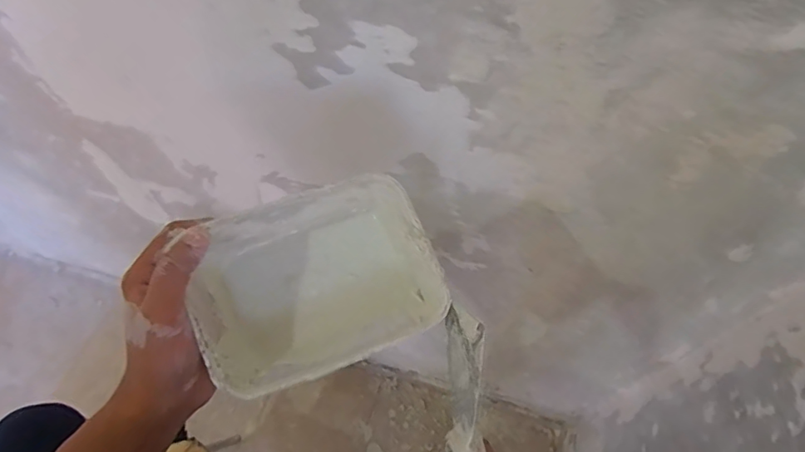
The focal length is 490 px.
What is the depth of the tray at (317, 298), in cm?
36.8
